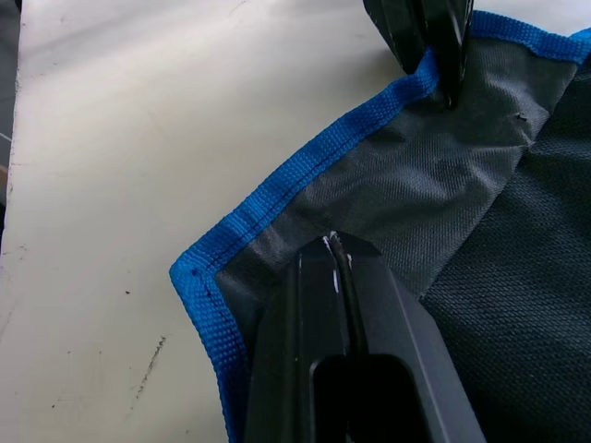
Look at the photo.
distance from camera to the spot at column 583, row 314	8.3 cm.
d(the spot at column 571, row 339, the spot at column 111, row 305)	11.5 cm.
spatial distance the spot at column 583, row 314 to the spot at column 258, row 292	7.7 cm.
the spot at column 571, row 339 camera distance	7.9 cm.
front-most of the spot at column 343, row 228, the spot at column 483, row 59	The spot at column 343, row 228.
the spot at column 111, row 305 depth from viewpoint	10.0 cm.
further back: the spot at column 480, row 22 or the spot at column 258, row 292	The spot at column 480, row 22.
